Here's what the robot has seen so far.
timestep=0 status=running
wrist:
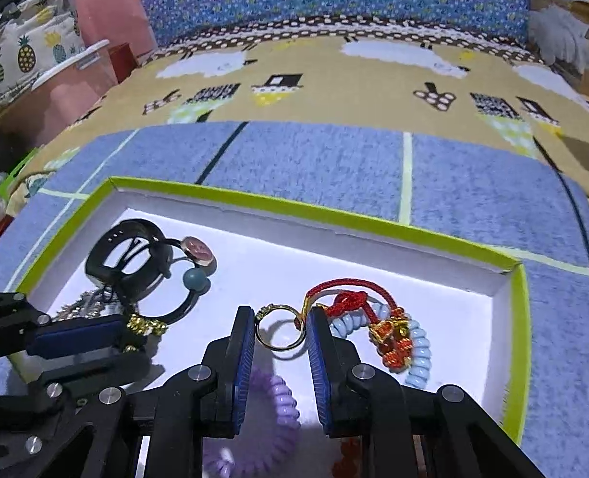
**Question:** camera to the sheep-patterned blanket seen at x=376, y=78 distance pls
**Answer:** ~0.507 m

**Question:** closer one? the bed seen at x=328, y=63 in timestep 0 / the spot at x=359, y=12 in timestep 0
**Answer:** The bed seen at x=328, y=63 in timestep 0

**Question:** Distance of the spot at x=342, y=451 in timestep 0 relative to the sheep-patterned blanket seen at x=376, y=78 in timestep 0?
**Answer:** ~0.591 m

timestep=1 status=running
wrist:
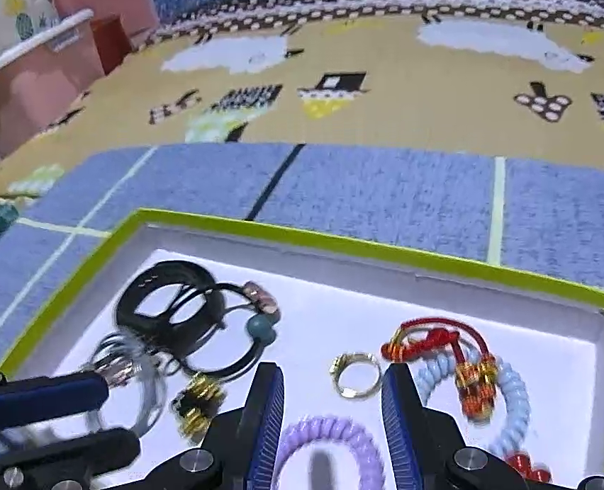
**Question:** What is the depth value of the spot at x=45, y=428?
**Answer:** ~0.190 m

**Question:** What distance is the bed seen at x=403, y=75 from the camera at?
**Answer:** ~0.618 m

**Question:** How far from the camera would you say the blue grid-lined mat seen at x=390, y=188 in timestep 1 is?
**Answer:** ~0.282 m

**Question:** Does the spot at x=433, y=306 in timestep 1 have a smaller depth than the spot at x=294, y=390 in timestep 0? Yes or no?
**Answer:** No

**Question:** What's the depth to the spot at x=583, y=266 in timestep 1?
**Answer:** ~0.203 m

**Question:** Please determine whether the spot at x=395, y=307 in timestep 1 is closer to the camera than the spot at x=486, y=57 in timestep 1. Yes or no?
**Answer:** Yes

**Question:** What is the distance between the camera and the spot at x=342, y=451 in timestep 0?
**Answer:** ~0.097 m

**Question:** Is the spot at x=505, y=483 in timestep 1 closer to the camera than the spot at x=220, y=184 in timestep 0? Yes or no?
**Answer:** Yes

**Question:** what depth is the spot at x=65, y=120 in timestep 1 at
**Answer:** ~0.776 m

